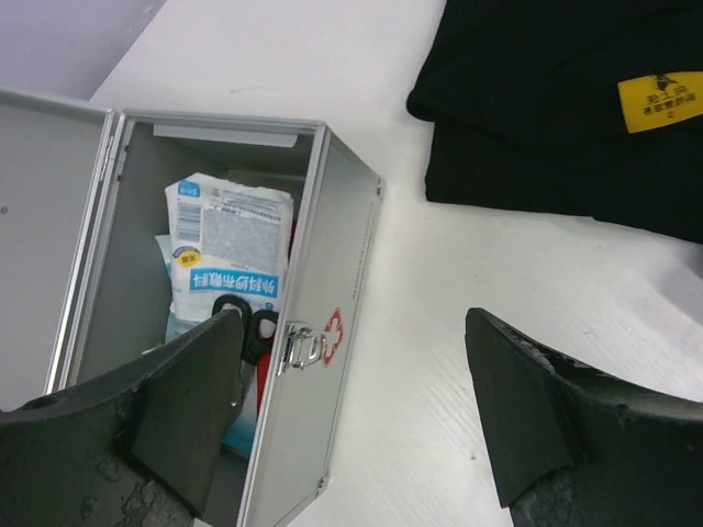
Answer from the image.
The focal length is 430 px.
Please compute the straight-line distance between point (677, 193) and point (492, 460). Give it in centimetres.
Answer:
23.3 cm
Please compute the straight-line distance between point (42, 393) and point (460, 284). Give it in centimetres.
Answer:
29.4 cm
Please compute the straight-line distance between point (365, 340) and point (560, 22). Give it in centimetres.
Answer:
26.1 cm
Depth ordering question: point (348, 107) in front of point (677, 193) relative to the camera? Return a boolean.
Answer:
False
